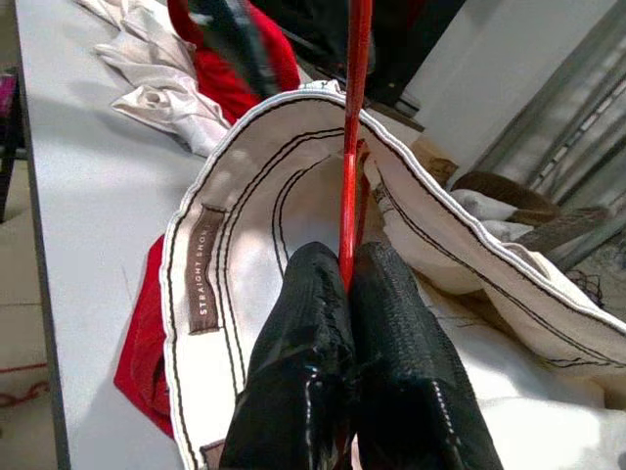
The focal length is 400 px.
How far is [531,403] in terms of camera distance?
0.488 feet

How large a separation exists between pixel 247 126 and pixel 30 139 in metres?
0.248

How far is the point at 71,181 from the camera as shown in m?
0.283

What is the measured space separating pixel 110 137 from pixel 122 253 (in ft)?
0.482

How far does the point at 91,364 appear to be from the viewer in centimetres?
19.0

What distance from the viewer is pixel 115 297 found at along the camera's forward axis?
0.228 meters

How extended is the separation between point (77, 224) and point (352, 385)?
0.821 feet

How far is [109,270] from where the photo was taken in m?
0.239

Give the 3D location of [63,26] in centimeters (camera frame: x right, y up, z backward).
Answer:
(-29.7, 24.0, -47.4)

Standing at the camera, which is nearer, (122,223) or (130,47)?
(122,223)

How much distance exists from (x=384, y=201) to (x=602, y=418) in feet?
0.389

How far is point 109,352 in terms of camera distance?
19.9cm

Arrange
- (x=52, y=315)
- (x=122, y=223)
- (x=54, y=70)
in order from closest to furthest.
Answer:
(x=52, y=315) < (x=122, y=223) < (x=54, y=70)

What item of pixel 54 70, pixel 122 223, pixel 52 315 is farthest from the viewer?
pixel 54 70

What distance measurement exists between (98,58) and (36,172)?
9.97 inches

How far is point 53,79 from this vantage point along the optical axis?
374mm

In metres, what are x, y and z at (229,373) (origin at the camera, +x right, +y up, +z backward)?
(-0.032, -0.055, -0.152)

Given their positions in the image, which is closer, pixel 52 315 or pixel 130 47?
pixel 52 315

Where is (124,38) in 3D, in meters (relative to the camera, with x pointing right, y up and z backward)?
(-0.220, 0.222, -0.465)

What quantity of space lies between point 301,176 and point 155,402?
122 mm

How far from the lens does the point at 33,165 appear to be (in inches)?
10.91

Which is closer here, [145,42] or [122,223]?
[122,223]

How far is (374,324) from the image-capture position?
2.60 inches
